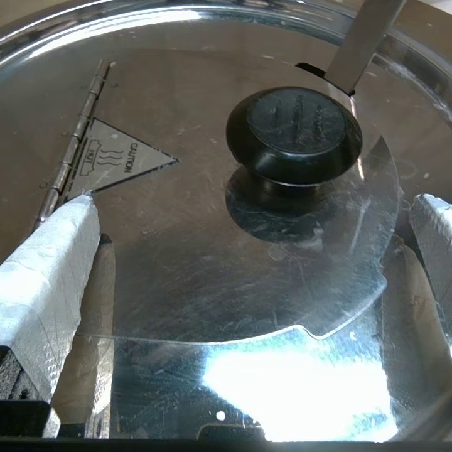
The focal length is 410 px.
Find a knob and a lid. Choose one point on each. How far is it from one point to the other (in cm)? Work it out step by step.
Knob: pixel (294, 134), depth ≈ 12.7 cm
Lid: pixel (206, 277), depth ≈ 12.6 cm
Gap in the image plane ≈ 5.2 cm
Depth gap = 12.7 − 12.6 = 0.1 cm
Straight-line distance = √(gap in the image plane² + depth gap²) = √(5.2² + 0.1²) = 5.2 cm
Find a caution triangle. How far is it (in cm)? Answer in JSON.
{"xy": [118, 159], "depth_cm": 15.3}
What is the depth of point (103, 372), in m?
0.112
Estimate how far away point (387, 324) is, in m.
0.118
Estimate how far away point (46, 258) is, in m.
0.096
